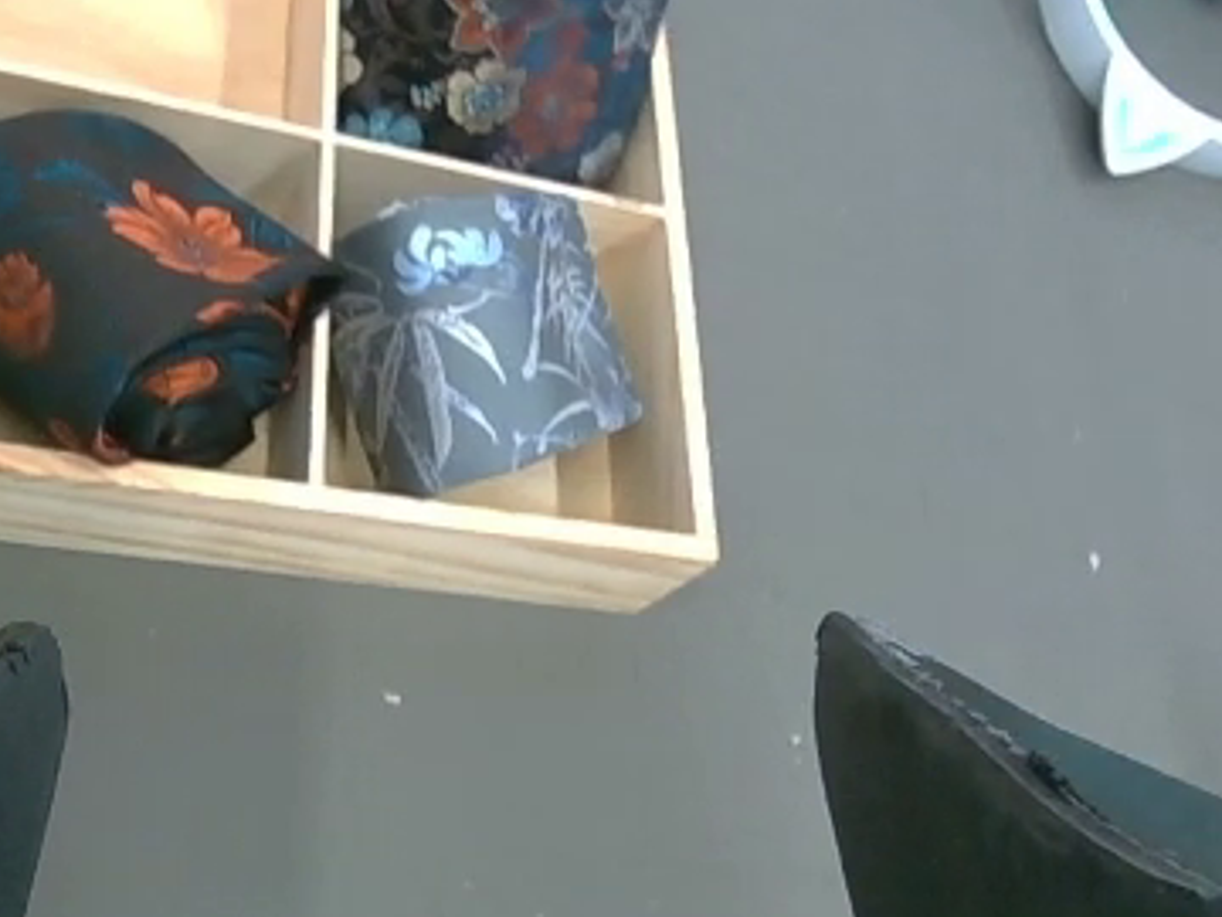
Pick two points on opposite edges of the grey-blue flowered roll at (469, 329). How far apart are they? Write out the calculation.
Physical size ~ 7.1 cm
Edges: (431, 199), (511, 469)
Size in pixels = sqrt((511 - 431)**2 + (469 - 199)**2) = 282 px
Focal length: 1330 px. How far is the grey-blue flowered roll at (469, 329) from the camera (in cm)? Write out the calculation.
Depth = focal length * physical size / size in pixels = 1330 * 7.1 / 282 = 33.5 cm
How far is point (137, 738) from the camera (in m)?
0.338
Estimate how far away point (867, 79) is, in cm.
53.8
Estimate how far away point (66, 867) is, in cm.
32.0
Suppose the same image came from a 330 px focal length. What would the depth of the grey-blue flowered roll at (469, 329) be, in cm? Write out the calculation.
Depth = focal length * physical size / size in pixels = 330 * 7.1 / 282 = 8.3 cm
